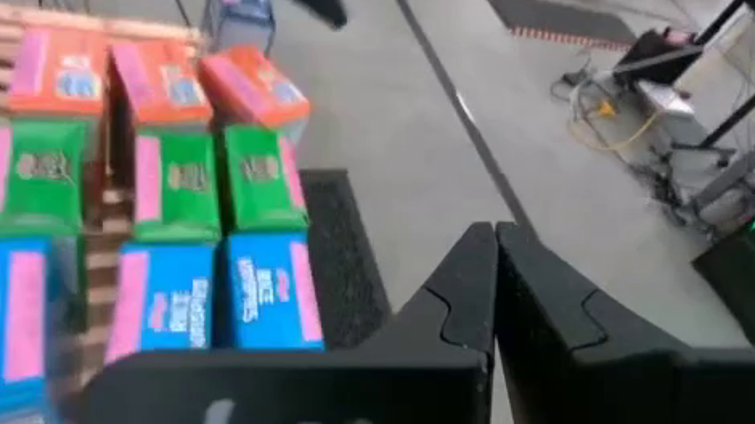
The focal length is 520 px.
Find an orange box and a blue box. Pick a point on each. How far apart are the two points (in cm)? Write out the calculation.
Orange box: at (256, 97), depth: about 34.6 cm
Blue box: at (273, 309), depth: about 25.2 cm
Offset in the image plane: about 12.2 cm
Depth offset = 34.6 - 25.2 = 9.4 cm
Distance = sqrt(offset in the image plane^2 + depth offset^2) = sqrt(12.2^2 + 9.4^2) = 15.4 cm
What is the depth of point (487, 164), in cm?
232.4
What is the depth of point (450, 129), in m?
2.383
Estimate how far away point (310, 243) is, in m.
0.963
